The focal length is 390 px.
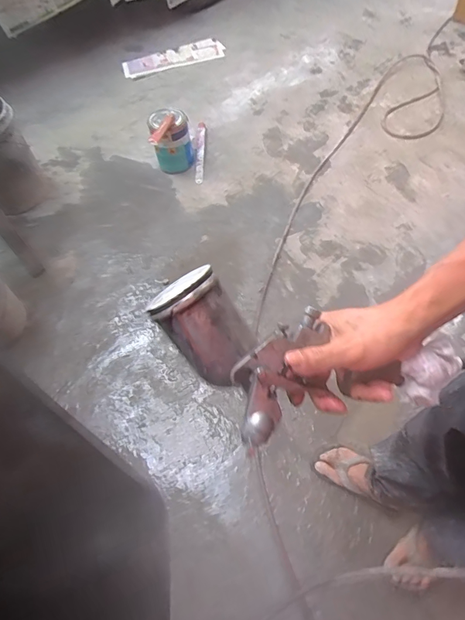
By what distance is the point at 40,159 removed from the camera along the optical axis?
1723 millimetres

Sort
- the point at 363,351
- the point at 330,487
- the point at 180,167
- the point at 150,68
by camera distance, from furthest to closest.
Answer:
1. the point at 150,68
2. the point at 180,167
3. the point at 330,487
4. the point at 363,351

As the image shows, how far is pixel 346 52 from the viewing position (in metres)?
2.108

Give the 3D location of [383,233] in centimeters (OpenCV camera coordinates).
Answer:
(56.7, -28.7, 148.4)

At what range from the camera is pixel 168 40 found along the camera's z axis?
7.215ft

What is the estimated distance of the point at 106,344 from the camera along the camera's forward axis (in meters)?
1.305

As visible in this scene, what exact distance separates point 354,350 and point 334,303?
1002 millimetres

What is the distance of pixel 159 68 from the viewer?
2.163 meters

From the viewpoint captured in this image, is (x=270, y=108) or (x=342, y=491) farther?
(x=270, y=108)

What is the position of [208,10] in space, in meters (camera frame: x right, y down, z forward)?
(-0.146, -1.798, 2.373)

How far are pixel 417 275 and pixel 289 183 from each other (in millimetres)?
638

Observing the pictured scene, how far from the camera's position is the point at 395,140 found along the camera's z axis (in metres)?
1.712

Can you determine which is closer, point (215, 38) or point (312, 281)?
point (312, 281)

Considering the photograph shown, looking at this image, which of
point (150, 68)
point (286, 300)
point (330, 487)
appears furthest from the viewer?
point (150, 68)

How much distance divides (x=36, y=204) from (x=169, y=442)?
1.090 meters

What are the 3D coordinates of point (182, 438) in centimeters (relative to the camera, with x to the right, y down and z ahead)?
(-14.4, 37.1, 113.8)

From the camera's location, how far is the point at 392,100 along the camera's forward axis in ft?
6.077

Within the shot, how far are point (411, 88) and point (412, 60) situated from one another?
25.2 centimetres

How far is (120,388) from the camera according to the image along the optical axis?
3.998 ft

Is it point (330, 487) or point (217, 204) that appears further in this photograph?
point (217, 204)

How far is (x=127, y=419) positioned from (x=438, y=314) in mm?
1007

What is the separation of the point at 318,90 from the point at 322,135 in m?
0.360

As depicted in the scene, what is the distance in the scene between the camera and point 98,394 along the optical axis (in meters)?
1.222
